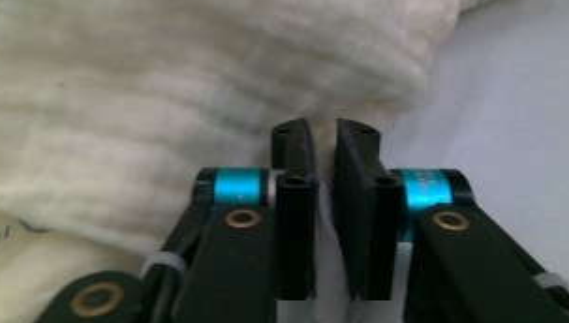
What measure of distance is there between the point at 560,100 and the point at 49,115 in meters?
0.15

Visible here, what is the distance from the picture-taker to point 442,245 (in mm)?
65

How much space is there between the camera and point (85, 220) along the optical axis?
8.4 centimetres

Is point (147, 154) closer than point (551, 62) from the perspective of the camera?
Yes

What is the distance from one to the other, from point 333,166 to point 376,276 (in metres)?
0.03

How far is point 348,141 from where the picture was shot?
3.52 inches

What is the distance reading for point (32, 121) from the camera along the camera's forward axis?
0.275ft

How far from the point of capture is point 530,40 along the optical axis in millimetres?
139

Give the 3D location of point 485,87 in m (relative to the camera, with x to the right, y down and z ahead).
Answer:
(0.065, -0.024, 0.131)

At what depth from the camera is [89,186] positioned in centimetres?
8.5

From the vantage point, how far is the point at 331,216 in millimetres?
93

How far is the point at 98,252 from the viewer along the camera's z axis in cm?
9.0

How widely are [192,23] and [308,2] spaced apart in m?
0.03

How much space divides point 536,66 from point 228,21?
0.358 ft

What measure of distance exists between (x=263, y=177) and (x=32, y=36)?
0.05 m

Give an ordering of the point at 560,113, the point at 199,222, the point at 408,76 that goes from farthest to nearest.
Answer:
1. the point at 560,113
2. the point at 408,76
3. the point at 199,222

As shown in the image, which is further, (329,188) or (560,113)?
(560,113)

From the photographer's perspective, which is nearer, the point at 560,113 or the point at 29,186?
the point at 29,186

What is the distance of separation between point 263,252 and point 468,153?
3.32 inches

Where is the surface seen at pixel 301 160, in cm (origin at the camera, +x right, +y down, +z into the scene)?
(0.3, 0.0, 8.4)

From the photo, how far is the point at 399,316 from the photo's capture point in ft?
0.29

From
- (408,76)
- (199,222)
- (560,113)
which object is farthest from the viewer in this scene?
(560,113)

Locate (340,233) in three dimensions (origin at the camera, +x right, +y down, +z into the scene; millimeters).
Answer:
(12, 16, 90)
